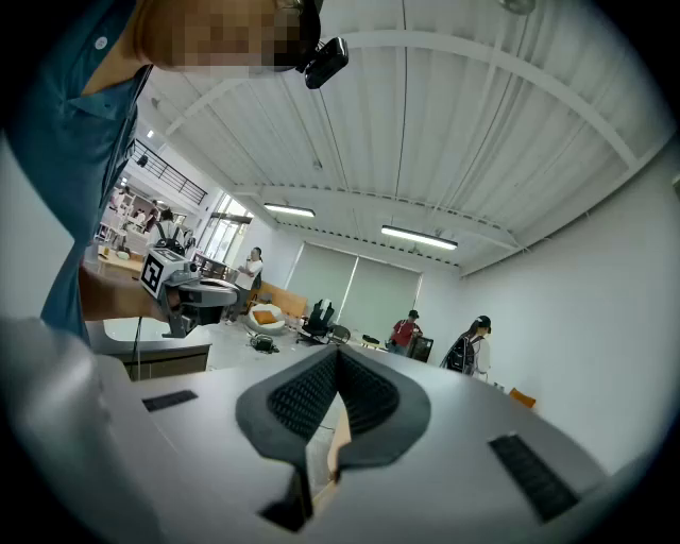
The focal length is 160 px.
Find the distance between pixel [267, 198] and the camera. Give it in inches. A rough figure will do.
116in
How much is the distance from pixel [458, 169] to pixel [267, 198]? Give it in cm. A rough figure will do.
323cm
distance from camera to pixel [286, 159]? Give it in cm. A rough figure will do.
191cm
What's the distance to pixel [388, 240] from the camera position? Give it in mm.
3513mm
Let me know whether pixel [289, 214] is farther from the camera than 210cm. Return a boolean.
true
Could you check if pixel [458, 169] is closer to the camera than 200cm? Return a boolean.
true
